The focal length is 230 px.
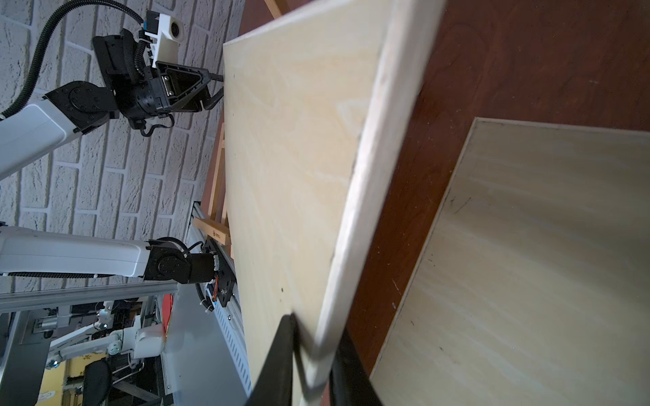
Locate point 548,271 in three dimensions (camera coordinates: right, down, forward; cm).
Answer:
(14.7, 4.2, 14.3)

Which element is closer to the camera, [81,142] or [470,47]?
[470,47]

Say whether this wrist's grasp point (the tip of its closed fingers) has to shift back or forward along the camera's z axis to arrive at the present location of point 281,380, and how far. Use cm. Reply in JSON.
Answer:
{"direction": "back", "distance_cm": 3.3}

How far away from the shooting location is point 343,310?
6.3 centimetres

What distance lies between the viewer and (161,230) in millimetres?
733

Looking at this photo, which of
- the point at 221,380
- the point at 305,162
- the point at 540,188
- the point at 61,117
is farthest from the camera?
the point at 221,380

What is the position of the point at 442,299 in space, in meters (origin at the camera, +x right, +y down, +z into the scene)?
(0.105, 0.076, 0.186)

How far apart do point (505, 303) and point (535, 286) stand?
21 millimetres

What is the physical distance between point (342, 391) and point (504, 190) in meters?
0.172

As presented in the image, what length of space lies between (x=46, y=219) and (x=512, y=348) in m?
0.907

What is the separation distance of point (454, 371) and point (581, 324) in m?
0.085

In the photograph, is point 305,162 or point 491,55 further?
point 491,55

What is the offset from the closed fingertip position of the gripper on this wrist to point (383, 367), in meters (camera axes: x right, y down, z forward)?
(0.066, 0.101, 0.125)

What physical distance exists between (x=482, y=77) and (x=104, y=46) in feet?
1.754

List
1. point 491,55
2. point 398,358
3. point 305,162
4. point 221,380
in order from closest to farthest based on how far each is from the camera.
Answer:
point 305,162 → point 491,55 → point 398,358 → point 221,380

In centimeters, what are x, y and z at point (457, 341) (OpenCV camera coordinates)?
(11.1, 10.2, 17.6)

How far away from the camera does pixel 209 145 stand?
29.11 inches

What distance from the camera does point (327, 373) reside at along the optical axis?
0.233 feet

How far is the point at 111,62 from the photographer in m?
0.378

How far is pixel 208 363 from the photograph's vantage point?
53.7 centimetres

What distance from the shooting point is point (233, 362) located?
0.448m

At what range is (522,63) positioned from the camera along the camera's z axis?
6.35 inches

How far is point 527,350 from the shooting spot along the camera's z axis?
0.147m

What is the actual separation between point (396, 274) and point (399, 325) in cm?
4.3

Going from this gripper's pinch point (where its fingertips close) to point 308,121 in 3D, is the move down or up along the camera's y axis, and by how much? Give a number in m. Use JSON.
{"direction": "up", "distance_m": 0.071}

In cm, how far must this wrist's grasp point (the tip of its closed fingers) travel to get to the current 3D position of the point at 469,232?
14.7

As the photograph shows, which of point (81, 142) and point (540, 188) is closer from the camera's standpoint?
point (540, 188)
